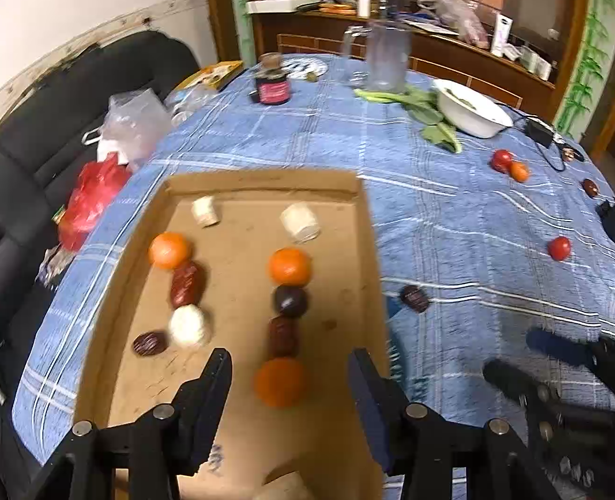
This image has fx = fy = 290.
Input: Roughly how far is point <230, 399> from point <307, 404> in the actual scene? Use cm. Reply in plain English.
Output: 5.4 cm
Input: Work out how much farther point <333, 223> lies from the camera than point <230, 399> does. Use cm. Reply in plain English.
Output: 10.5 cm farther.
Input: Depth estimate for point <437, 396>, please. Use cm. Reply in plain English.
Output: About 18.1 cm from the camera.
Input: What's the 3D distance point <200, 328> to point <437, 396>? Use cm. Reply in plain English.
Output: My estimate is 18.3 cm.
